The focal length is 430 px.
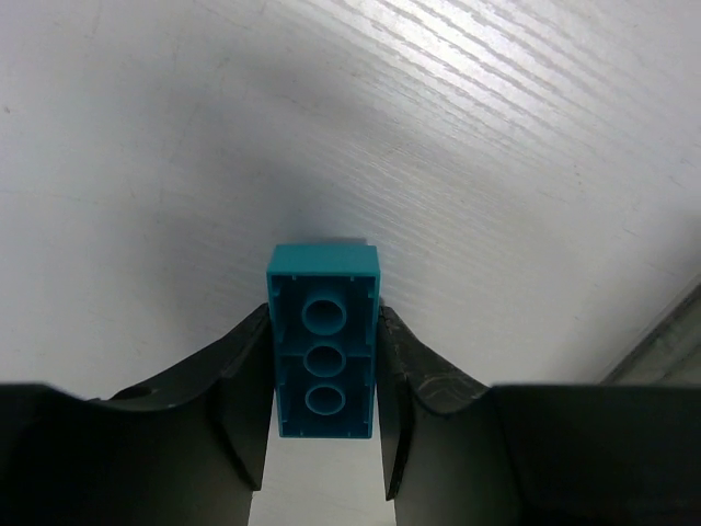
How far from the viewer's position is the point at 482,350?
0.162 m

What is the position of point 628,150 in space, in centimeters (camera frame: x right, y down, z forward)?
(8.9, -3.6, 13.2)

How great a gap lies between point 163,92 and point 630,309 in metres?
0.173

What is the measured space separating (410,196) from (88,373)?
13.3cm

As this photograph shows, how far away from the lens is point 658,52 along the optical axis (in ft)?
0.395

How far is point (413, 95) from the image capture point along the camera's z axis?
0.123 m

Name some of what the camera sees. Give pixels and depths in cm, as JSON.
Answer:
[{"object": "cyan lego", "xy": [322, 339], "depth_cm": 12.7}]

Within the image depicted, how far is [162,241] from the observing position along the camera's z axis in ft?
0.453

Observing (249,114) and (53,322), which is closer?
(249,114)

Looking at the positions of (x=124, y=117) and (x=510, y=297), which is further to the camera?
(x=510, y=297)

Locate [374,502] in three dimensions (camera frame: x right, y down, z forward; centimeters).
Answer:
(1.5, 10.8, 19.5)

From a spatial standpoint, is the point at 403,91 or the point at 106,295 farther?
the point at 106,295

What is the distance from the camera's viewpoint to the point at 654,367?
16.2 cm

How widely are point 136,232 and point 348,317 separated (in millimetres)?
73

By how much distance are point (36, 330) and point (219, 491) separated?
114mm

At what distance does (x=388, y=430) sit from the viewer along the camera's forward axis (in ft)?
0.335

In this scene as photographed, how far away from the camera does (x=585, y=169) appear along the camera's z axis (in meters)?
0.134

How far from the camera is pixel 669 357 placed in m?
0.157
